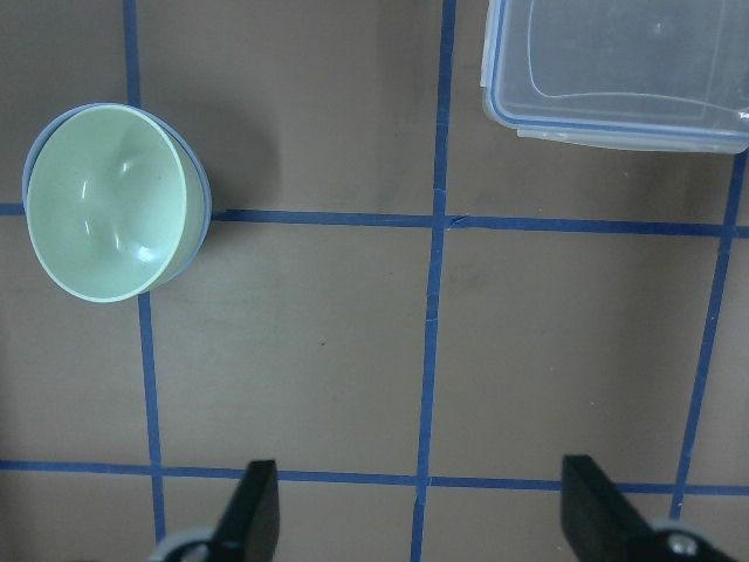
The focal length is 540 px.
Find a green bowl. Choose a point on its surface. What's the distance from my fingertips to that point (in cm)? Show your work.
Where the fingertips would meet: pixel (418, 480), depth ≈ 16.0 cm
Green bowl: pixel (111, 199), depth ≈ 43.2 cm
Forward = object depth - fingertip depth = 43.2 - 16.0 = 27.2 cm
Right of the fingertips ≈ -22.7 cm
Down from the fingertips ≈ -12.2 cm
Straight-line distance = sqrt(forward^2 + right^2 + down^2) = sqrt(27.2^2 + (-22.7)^2 + (-12.2)^2) = 37.5 cm
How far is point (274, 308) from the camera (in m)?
0.46
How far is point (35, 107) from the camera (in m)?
0.43
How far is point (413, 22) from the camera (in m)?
0.41
